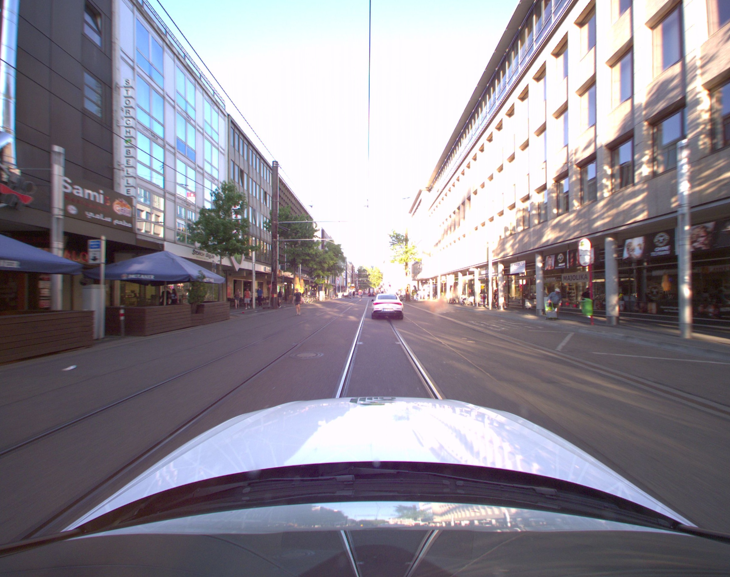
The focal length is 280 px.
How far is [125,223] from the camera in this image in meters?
12.2

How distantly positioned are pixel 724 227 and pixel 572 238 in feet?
18.7

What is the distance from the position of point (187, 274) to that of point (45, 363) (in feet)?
20.1

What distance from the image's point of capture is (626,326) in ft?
35.6

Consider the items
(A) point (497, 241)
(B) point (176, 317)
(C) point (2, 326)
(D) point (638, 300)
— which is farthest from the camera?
(A) point (497, 241)

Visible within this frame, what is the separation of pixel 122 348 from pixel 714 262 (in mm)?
24232

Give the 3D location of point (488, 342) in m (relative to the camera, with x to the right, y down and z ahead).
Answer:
(3.89, 1.68, 8.80)

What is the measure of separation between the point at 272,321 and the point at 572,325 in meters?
13.7

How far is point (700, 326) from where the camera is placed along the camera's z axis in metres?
10.6

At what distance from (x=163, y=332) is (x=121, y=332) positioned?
1.56m

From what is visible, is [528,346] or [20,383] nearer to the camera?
[20,383]

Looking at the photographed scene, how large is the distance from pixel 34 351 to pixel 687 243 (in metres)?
18.5

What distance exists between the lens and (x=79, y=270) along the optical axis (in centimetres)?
784

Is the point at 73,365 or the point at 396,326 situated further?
the point at 396,326

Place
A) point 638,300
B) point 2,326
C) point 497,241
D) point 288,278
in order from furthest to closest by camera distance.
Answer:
1. point 288,278
2. point 497,241
3. point 638,300
4. point 2,326

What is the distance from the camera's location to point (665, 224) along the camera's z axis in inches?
408

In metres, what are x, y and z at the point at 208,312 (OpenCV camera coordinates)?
(-7.59, 1.17, 13.81)

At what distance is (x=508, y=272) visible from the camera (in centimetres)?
2386

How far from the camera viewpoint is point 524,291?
24.3 m

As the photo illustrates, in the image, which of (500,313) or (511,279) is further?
(511,279)

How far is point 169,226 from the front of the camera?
18.5 meters

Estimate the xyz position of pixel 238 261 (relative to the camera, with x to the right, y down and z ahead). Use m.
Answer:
(-9.66, -2.02, 21.79)

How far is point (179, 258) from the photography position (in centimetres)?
1376
